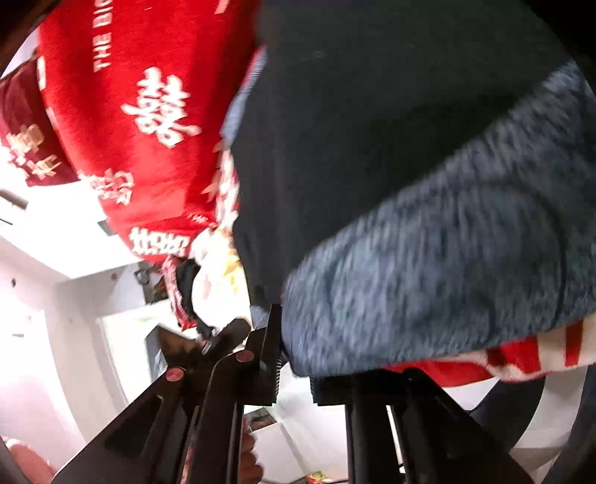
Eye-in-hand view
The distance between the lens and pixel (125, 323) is 2.511 meters.
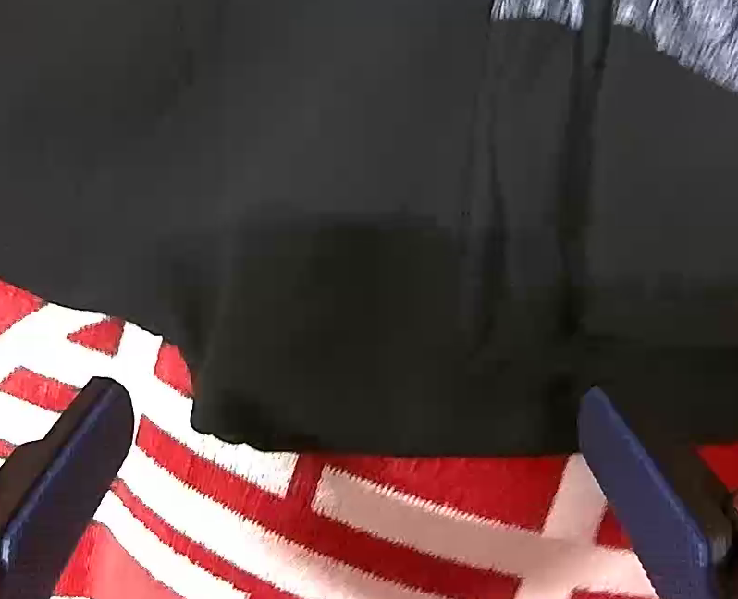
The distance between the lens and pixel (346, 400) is 0.172 meters.
